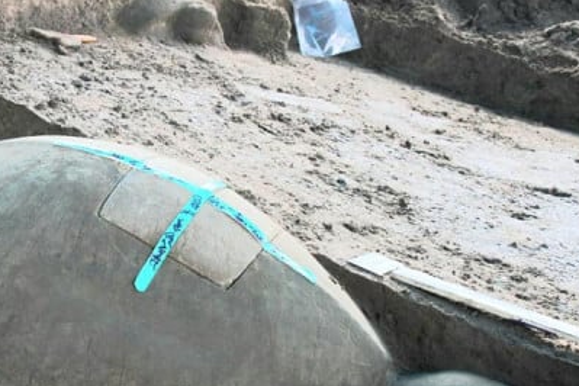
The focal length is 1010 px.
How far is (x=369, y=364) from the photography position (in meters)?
3.30

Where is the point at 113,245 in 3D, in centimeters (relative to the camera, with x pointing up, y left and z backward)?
(-16, 54, -309)

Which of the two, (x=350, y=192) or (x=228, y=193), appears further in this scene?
(x=350, y=192)

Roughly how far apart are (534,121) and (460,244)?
2729 millimetres

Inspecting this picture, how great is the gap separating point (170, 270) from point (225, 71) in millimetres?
2914

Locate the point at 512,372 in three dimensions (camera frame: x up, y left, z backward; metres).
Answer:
(-0.57, -0.71, -3.27)

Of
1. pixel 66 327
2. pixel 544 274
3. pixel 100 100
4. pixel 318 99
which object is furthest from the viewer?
pixel 318 99

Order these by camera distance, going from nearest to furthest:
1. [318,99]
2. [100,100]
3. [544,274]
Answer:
[544,274] < [100,100] < [318,99]

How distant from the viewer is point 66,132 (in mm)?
4120

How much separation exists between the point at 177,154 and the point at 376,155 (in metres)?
1.06

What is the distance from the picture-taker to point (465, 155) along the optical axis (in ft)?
16.9

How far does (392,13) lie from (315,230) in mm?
3748

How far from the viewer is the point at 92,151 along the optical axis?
132 inches

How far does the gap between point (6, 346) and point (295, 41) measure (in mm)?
4558

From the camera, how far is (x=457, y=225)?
4129mm

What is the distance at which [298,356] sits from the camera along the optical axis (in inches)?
124

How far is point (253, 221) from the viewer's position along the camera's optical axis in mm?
3309

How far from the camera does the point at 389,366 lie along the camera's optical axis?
3.37 metres

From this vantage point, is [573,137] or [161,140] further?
[573,137]

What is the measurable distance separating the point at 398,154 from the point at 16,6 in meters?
2.20

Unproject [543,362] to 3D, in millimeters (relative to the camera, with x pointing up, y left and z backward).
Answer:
(-529, -792, -3208)

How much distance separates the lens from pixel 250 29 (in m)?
6.67
